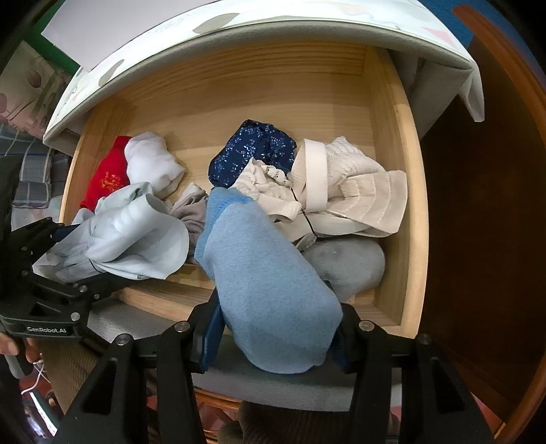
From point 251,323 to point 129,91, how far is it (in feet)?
1.24

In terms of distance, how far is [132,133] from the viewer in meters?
0.25

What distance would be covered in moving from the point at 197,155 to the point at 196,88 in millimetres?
119

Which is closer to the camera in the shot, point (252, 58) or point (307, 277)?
point (307, 277)

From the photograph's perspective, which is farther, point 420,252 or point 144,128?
point 144,128

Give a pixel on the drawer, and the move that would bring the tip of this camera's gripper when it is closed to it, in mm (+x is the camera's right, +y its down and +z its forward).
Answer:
[417, 199], offset (93, -58, -19)

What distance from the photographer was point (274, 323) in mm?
81

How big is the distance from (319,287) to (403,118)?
136 mm

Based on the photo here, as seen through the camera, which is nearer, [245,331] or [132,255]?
[245,331]

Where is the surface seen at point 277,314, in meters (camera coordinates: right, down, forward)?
(0.002, 0.033, 0.082)

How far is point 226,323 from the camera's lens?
0.09 metres

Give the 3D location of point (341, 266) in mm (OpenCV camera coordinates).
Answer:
(45, 22, 132)

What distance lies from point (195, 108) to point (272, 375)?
29.7 centimetres

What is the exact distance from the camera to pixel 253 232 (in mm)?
96

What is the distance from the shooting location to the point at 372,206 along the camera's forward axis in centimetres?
11.6

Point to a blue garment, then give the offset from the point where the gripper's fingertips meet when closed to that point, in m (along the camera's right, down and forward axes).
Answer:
(270, 294), offset (-0.002, -0.011, -0.045)

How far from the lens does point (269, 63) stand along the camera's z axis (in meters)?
0.20

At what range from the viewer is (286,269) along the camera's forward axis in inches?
3.43

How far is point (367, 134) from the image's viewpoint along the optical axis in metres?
0.19
